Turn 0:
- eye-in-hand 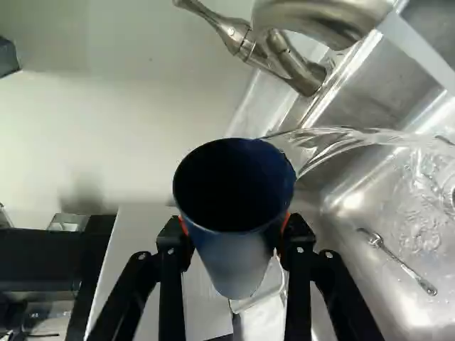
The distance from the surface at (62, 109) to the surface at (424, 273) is 80 cm.
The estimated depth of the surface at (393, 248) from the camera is 35 cm.
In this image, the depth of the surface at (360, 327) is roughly 8 cm.
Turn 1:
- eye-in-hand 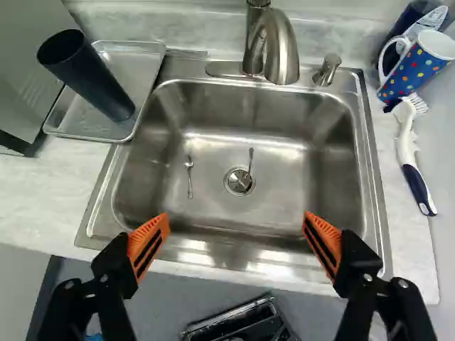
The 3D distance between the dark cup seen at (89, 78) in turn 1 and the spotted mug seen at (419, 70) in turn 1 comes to 65 cm.
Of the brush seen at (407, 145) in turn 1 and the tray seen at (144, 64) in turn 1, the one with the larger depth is the tray.
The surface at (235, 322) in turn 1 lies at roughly 101 cm from the camera.
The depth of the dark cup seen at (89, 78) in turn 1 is 31 cm.
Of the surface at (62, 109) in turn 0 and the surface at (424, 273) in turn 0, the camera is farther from the surface at (62, 109) in turn 0.
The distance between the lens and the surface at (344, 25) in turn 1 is 41 cm.
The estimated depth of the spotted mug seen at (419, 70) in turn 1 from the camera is 33 cm.
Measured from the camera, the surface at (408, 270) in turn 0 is 32 cm away.
